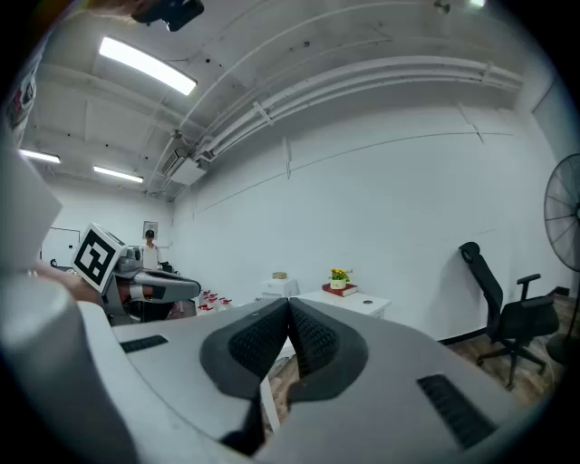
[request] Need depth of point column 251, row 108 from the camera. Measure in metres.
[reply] Around 1.703 m.
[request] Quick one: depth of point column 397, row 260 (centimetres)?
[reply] Looks like 107.1 cm.
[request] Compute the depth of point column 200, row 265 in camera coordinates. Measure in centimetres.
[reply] The camera is 260.0 cm from point column 200, row 265.
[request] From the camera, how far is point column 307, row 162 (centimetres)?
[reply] Point column 307, row 162 sits about 163.7 cm away.
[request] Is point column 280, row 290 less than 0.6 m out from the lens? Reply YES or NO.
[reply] NO
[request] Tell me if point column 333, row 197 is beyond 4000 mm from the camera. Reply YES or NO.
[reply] NO
